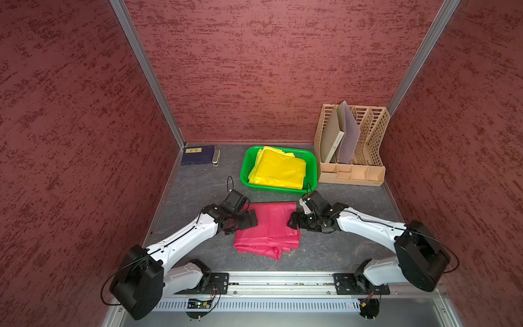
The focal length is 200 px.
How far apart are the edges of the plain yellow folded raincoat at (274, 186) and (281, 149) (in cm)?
22.1
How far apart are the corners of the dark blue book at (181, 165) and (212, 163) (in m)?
0.181
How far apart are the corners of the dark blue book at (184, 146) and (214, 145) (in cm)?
17.9
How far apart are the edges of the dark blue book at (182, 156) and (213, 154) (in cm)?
18.5
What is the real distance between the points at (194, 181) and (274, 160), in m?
0.440
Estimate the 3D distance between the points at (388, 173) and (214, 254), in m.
0.993
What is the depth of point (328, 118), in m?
1.084
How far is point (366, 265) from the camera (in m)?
0.664
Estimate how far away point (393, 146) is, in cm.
105.7
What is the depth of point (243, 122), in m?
1.149
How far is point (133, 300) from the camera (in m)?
0.405
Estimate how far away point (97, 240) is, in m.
0.652
